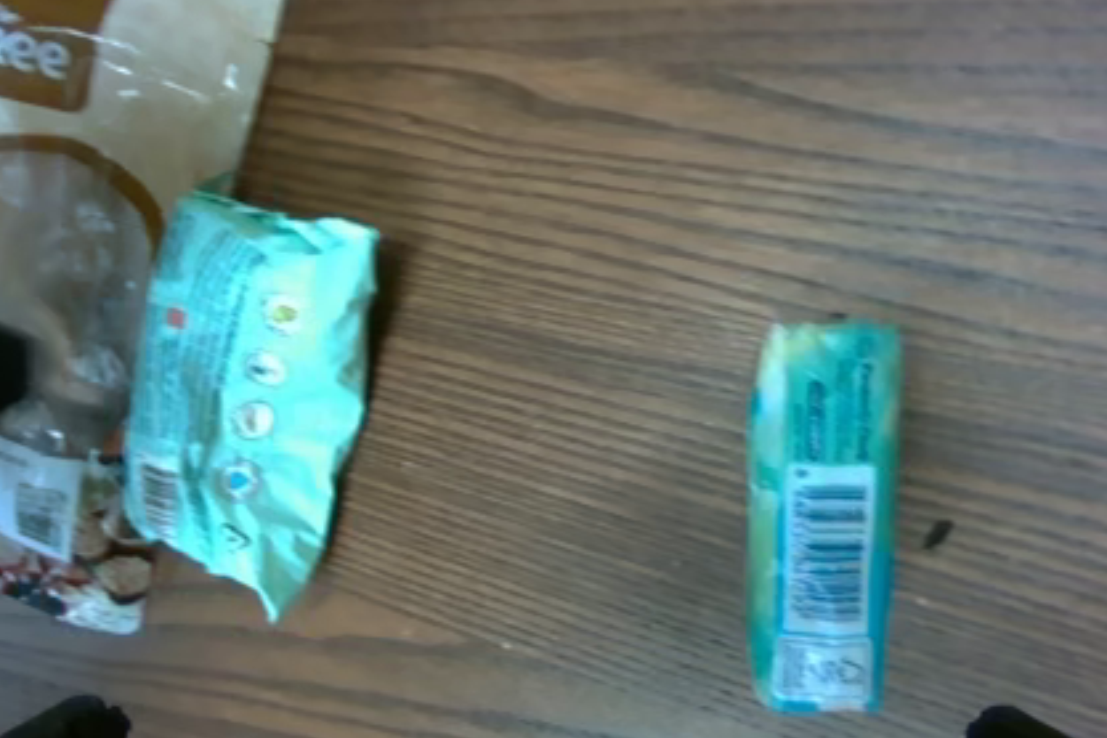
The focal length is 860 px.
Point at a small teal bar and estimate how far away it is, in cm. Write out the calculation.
Position in the image: (824, 513)
Edge pixels: (811, 713), (827, 326)
Apparent size = sqrt((827 - 811)^2 + (713 - 326)^2) = 387 px
Real size ≈ 7.4 cm
Distance from the camera = focal length * real size / apparent size = 860 * 7.4 / 387 = 16.4 cm
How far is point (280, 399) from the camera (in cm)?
24.1
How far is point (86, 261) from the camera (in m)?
0.26
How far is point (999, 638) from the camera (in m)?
0.20
